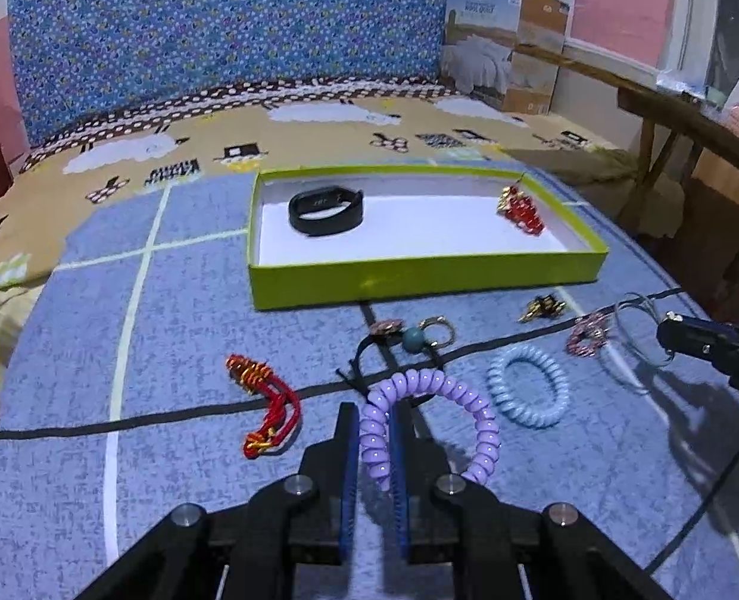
point [653, 330] distance from viewpoint: 23.1 cm
proximity winner point [411, 450] vs point [554, 96]: Point [411, 450]
point [207, 76] camera depth: 101.8 cm
